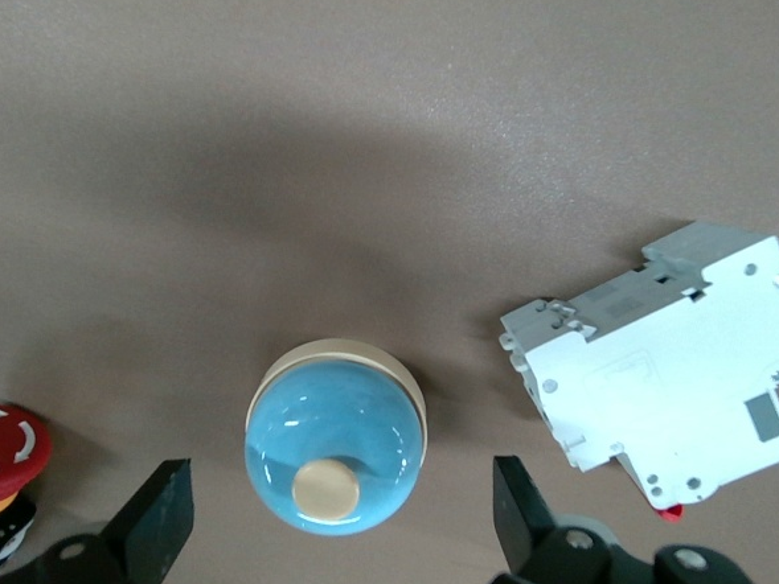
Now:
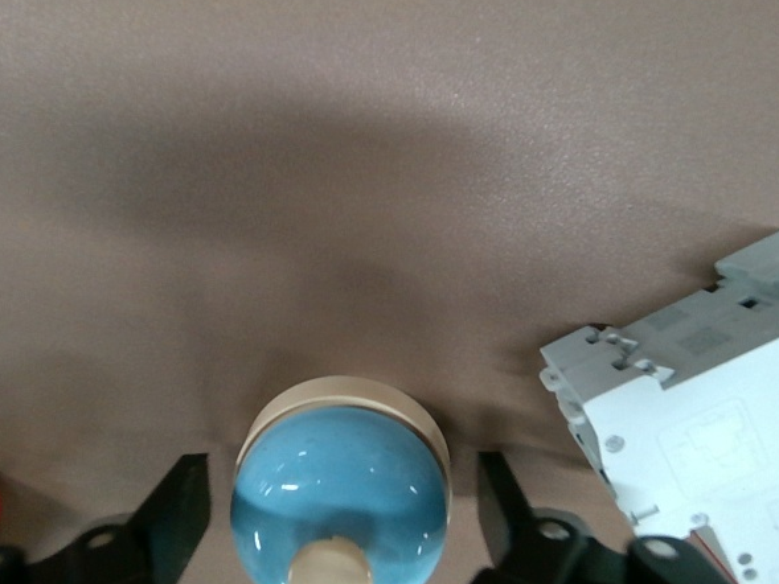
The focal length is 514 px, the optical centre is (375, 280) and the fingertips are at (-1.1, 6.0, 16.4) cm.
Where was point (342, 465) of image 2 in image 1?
[335, 406]
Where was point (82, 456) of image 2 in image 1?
[118, 405]
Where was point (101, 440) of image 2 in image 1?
[135, 392]
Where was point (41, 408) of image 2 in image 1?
[85, 364]
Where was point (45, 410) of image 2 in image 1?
[89, 365]
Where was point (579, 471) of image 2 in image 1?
[533, 421]
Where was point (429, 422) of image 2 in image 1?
[408, 376]
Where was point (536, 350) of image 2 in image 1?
[497, 319]
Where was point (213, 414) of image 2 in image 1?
[231, 369]
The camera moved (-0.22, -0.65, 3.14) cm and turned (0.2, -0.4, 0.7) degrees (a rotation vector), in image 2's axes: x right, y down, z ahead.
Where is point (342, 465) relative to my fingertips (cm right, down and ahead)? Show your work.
Same point in image 1: (335, 406)
Lens distortion: small
With the camera's turn undone = (335, 406) rotated by (-0.2, 0.4, -0.7) degrees = (340, 408)
Parallax in y = 408 - 465 = -57 px
Pixels from centre = 408 - 280 = 128 px
Depth = (focal length * move down - pixels from centre * move ahead) / parallax = (514 * (-0.65) - 128 * 3.14) / (-57) = (-334.1 - 401.92) / (-57) = -736.02 / (-57) = 12.9 cm
Right of the camera = (x - centre x) * depth / focal length = (342 - 375) * 12.9 / 514 = -0.8 cm
Down from the camera = (y - centre y) * depth / focal length = (465 - 280) * 12.9 / 514 = 4.6 cm
Offset = (right, down, depth) - fingertips = (-0.8, 4.6, 12.9) - (-1.1, 6.0, 16.4) = (0.3, -1.4, -3.5) cm
Would the fingertips close on that exact spot? maybe
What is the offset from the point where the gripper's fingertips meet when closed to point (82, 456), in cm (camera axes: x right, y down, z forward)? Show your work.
Same point in image 1: (118, 405)
Lens distortion: small
With the camera's turn undone = (118, 405) rotated by (-0.2, 0.4, -0.7) degrees = (124, 410)
Parallax in y = 410 - 456 = -46 px
Pixels from centre = 410 - 280 = 130 px
Depth = (focal length * move down - pixels from centre * move ahead) / parallax = (514 * (-0.65) - 130 * 3.14) / (-46) = (-334.1 - 408.2) / (-46) = -742.3 / (-46) = 16.1 cm
Right of the camera: about -9.3 cm
Down from the camera: about 5.6 cm
Offset = (right, down, depth) - fingertips = (-9.3, 5.6, 16.1) - (-1.1, 6.0, 16.4) = (-8.2, -0.4, -0.3) cm
Would the fingertips close on that exact spot? no
